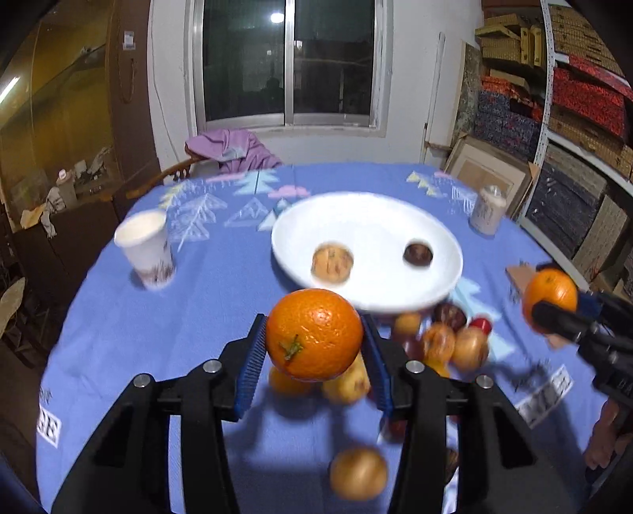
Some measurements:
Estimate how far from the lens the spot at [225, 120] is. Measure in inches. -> 48.4 in.
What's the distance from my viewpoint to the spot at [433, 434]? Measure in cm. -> 4.6 cm.
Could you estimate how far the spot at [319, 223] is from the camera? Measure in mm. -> 373 mm.
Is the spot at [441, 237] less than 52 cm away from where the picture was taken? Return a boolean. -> True
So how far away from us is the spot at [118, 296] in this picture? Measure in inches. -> 9.8 in.
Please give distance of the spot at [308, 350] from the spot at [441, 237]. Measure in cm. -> 31.6 cm.
